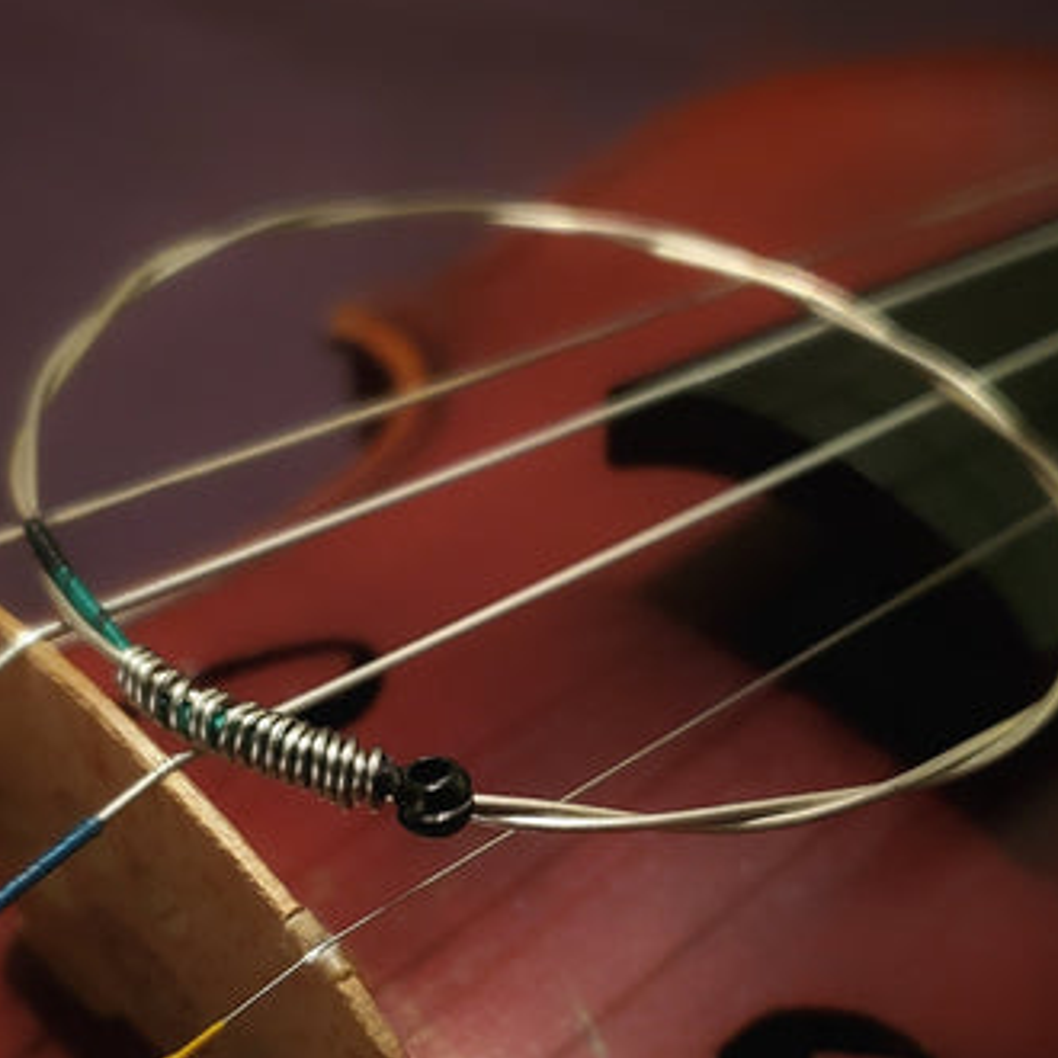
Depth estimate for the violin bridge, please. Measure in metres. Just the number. 0.108
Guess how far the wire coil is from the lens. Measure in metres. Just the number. 0.103
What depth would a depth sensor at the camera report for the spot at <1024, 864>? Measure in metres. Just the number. 0.141
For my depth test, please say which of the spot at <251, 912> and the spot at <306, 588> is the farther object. spot at <306, 588>
